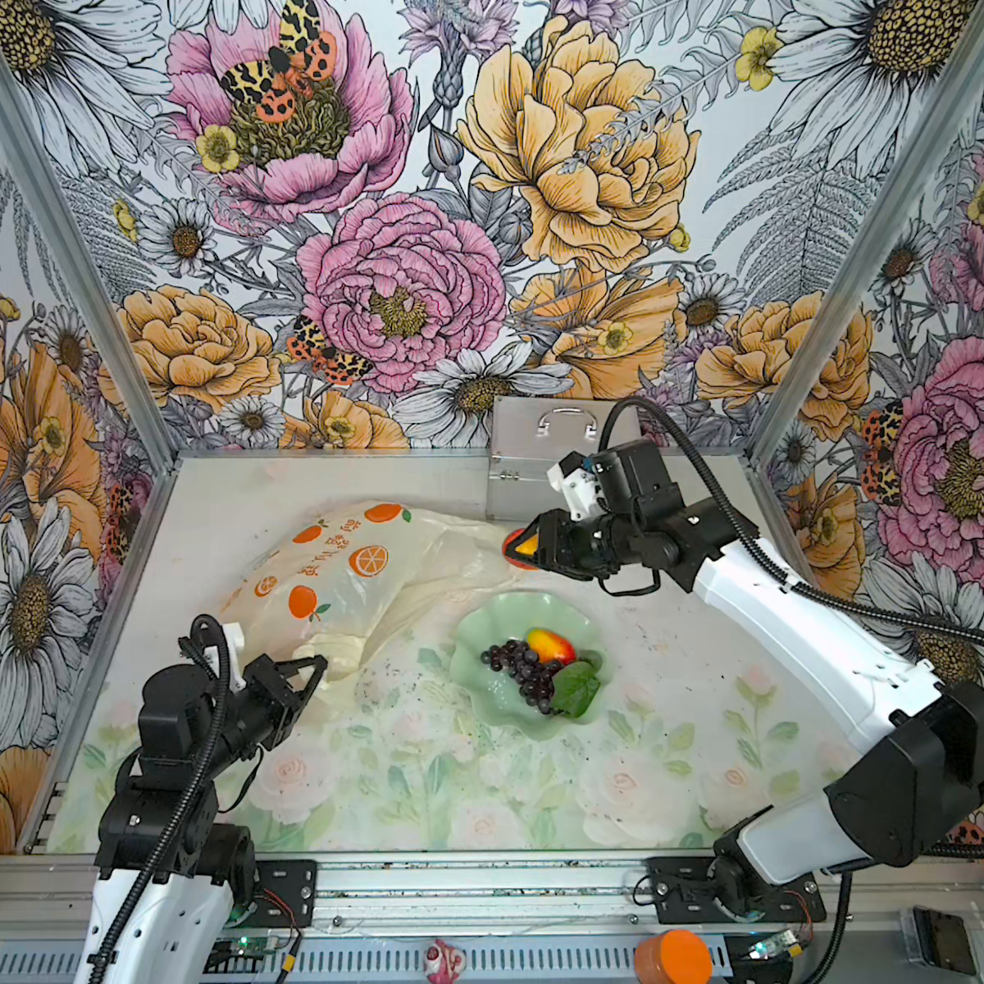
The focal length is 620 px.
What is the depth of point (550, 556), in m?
0.690
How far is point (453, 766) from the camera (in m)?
0.857
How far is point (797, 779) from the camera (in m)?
0.841
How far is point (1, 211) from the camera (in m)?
0.819
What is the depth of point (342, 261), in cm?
98.5
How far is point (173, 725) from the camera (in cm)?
54.0
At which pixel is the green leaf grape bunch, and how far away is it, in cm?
(564, 688), 84.8 cm
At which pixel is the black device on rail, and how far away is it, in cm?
(932, 938), 70.5 cm
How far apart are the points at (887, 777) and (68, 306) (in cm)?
114.9
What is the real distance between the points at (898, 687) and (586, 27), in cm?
80.5
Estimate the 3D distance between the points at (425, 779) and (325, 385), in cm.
70.8
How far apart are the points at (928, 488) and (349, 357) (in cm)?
90.9
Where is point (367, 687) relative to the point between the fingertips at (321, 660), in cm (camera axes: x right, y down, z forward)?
3.5, 8.4, 17.9
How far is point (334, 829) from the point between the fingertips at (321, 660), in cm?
23.6
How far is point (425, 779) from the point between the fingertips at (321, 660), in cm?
23.8
